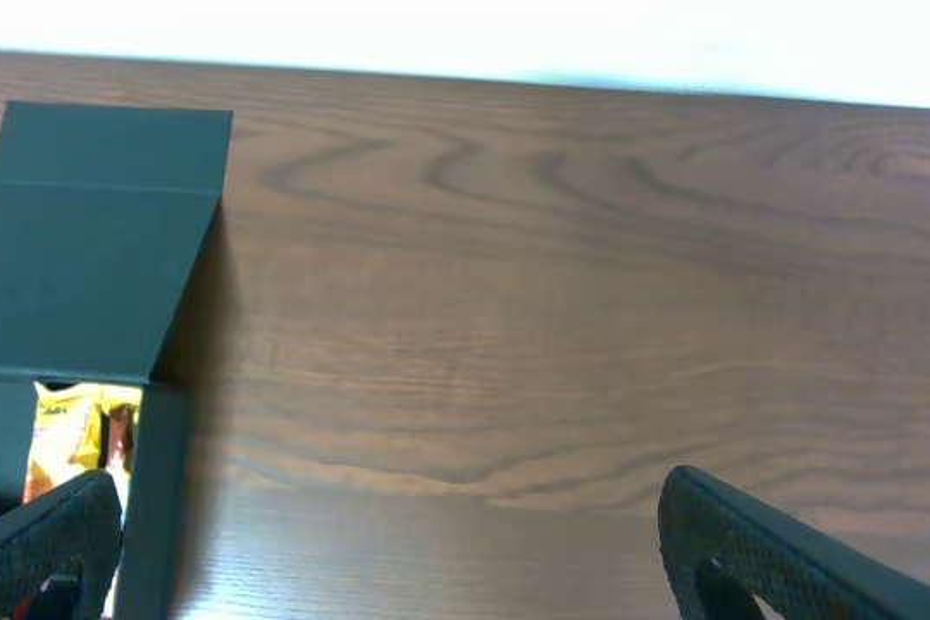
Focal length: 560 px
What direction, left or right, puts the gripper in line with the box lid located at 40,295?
From what I can see, left.

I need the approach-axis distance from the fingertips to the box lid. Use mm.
284 mm in the pointing direction.

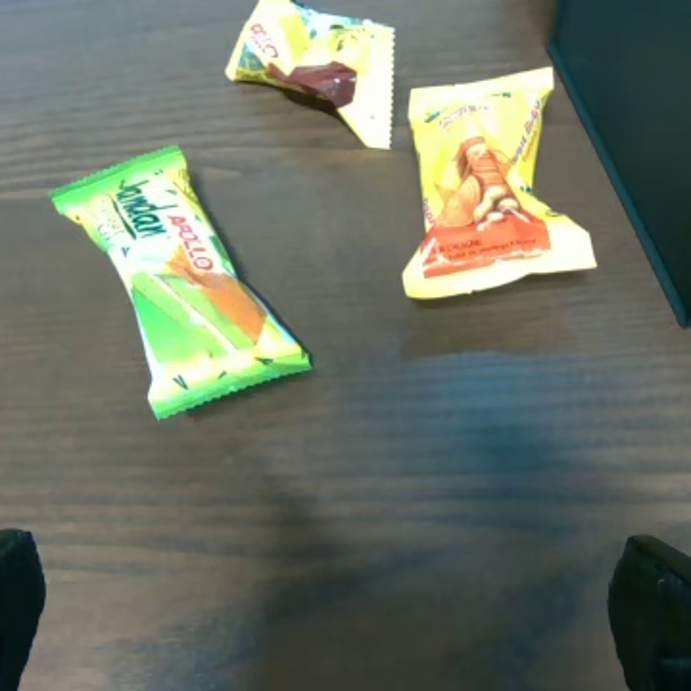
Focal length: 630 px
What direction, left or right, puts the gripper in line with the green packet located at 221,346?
From what I can see, left.

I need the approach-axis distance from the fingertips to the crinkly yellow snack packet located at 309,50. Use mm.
252 mm in the pointing direction.

